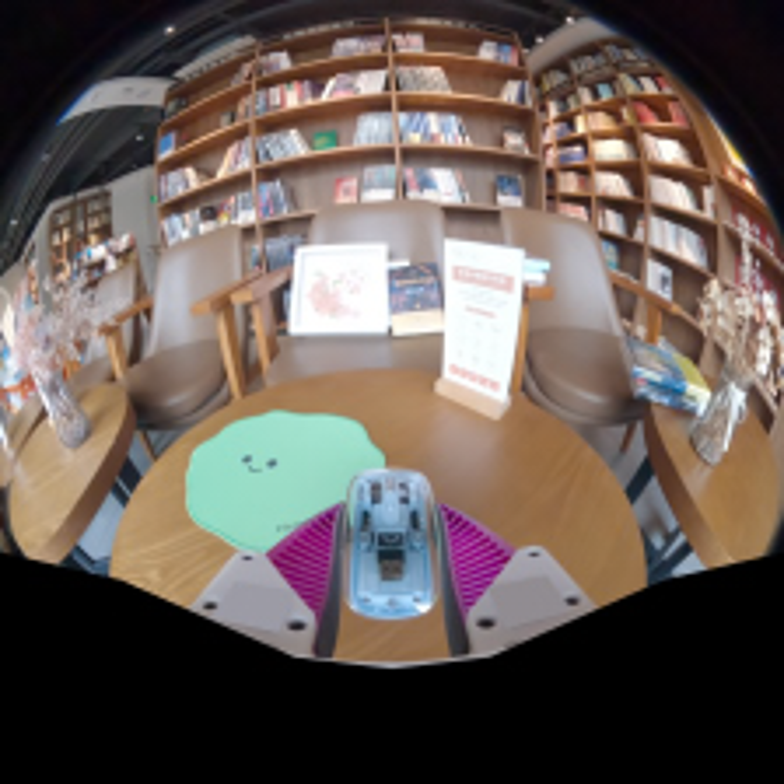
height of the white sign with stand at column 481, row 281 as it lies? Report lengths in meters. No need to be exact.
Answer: 0.21
